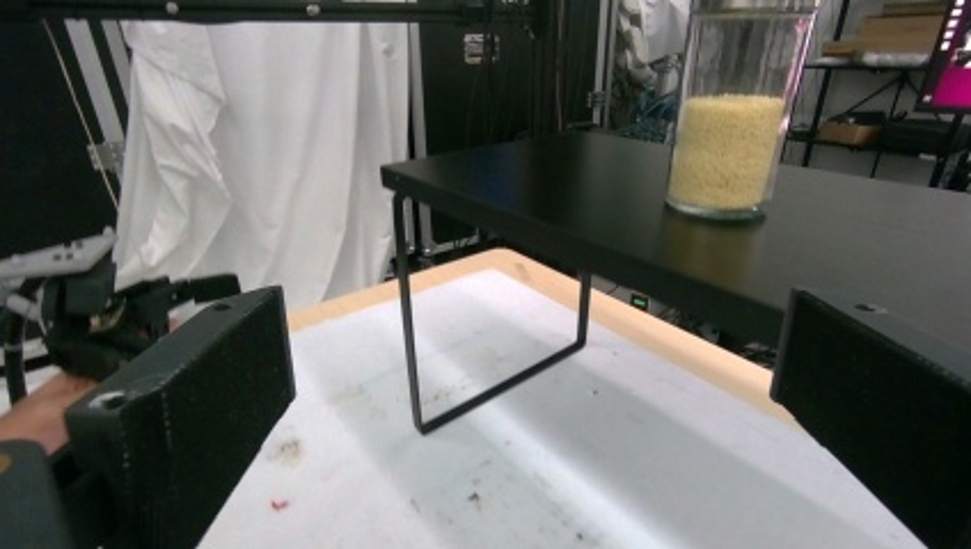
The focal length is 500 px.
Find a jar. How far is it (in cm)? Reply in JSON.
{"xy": [747, 33], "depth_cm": 19.8}
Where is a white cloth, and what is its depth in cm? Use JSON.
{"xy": [269, 120], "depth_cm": 159.1}
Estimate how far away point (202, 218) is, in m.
1.51
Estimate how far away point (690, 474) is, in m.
0.36
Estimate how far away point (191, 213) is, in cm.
148.2
